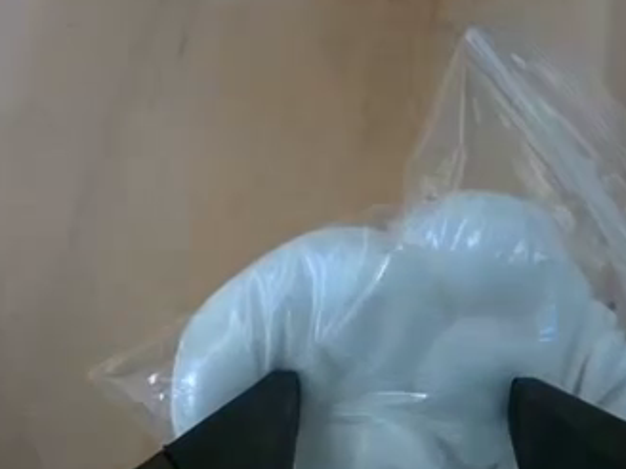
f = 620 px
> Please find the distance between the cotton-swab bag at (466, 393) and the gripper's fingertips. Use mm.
12 mm from the fingertips.
